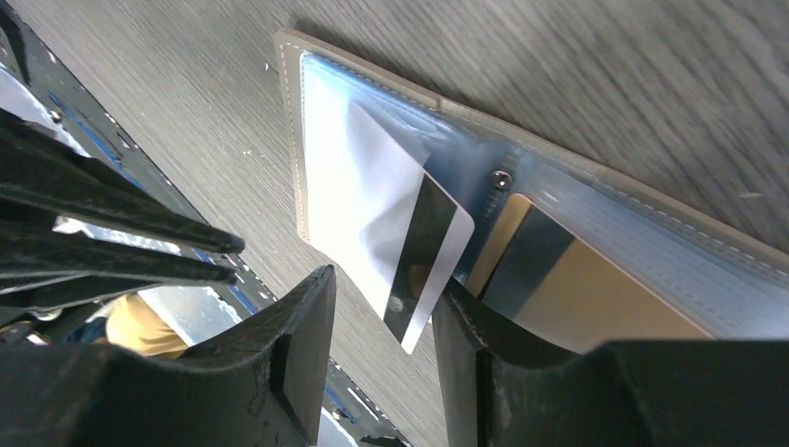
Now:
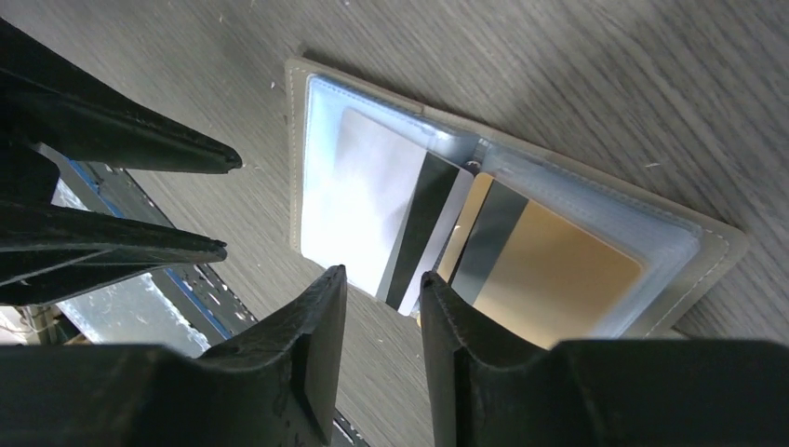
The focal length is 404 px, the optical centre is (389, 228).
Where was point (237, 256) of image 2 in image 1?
[254, 241]
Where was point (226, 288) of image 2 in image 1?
[247, 268]
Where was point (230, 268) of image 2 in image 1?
[248, 251]
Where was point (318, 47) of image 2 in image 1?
[311, 22]
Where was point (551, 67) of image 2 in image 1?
[611, 56]
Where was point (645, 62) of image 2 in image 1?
[762, 52]
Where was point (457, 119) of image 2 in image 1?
[482, 118]
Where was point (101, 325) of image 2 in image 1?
hidden
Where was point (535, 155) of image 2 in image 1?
[581, 171]
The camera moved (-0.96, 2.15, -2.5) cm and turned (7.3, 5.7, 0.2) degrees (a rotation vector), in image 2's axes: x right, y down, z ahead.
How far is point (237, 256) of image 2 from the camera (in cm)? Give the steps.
Match in image 1: (254, 241)
Lens distortion: small
Corrected for the turn = (254, 241) rotated by (-7.3, -5.7, -0.2) degrees = (206, 295)
Shift in y = 295 - 256 = 39 px
Pixels from centre = 295 - 228 = 67 px
Depth = (focal length * move down - pixels from centre * move ahead) / shift = (404 * 2.15 - 67 * (-2.5)) / 39 = (868.6 - (-167.5)) / 39 = 1036.1 / 39 = 26.6 cm
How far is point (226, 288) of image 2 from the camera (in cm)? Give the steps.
Match in image 1: (247, 268)
Lens distortion: small
Corrected for the turn = (247, 268) rotated by (-7.3, -5.7, -0.2) degrees = (197, 324)
Shift in y = 324 - 288 = 36 px
Pixels from centre = 324 - 228 = 96 px
Depth = (focal length * move down - pixels from centre * move ahead) / shift = (404 * 2.15 - 96 * (-2.5)) / 36 = (868.6 - (-240)) / 36 = 1108.6 / 36 = 30.8 cm
